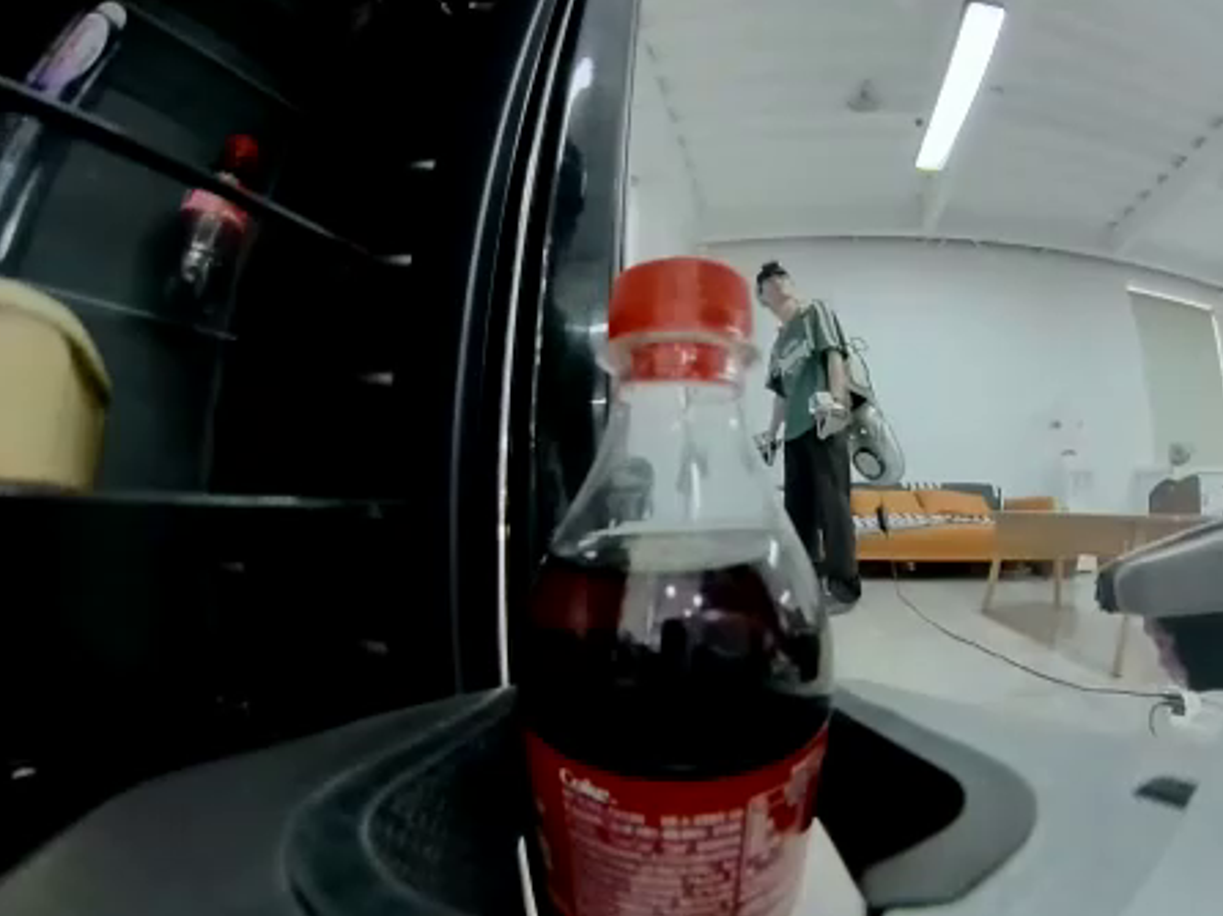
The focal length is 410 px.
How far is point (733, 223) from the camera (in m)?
3.13
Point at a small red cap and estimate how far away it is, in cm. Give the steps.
Pixel: (670, 294)
Edge pixels: (613, 297), (750, 302)
Apparent span = sqrt((750 - 613)**2 + (302 - 297)**2) = 137 px
Actual span ~ 3.6 cm
Depth = focal length * actual span / apparent span = 410 * 3.6 / 137 = 10.8 cm
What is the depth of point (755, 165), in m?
2.50
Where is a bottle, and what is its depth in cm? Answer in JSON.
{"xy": [678, 654], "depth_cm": 8.3}
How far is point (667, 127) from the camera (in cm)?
210.7
